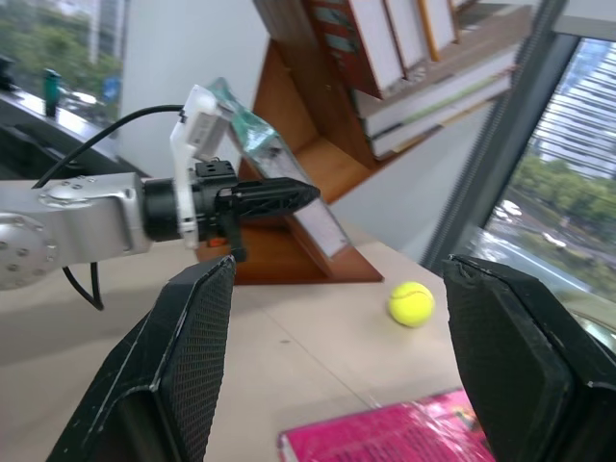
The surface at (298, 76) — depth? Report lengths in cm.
approximately 53.5 centimeters
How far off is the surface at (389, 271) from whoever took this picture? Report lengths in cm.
approximately 64.2 centimeters
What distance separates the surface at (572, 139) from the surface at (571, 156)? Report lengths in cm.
approximately 3.6 centimeters
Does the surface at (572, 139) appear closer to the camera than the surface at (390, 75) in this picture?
no
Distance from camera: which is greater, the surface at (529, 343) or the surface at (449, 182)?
the surface at (449, 182)
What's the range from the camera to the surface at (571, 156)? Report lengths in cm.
approximately 79.1 centimeters
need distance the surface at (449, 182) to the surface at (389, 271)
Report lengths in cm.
approximately 27.6 centimeters
